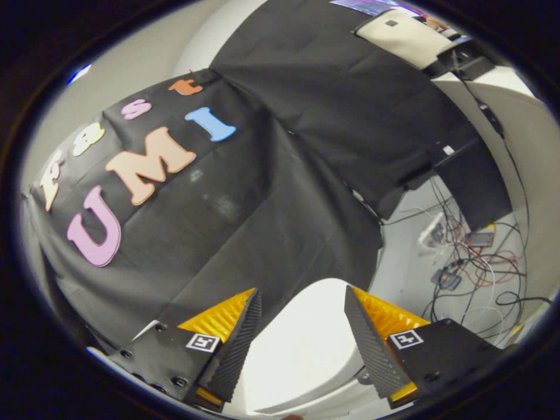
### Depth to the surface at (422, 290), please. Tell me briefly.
0.487 meters, roughly.

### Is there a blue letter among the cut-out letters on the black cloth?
Yes, one of the letters is blue.

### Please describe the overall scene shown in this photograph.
A wide, circular fisheye view shows a black cloth bearing large, colourful cut-out letters. Two gripper fingers in black and yellow-orange extend into view from the bottom edge. To the right, tangled cables and small items lie on a pale surface.

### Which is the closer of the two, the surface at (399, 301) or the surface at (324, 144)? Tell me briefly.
The surface at (399, 301), by the look of it.

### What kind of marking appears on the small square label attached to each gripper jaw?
A black-and-white square marker pattern.

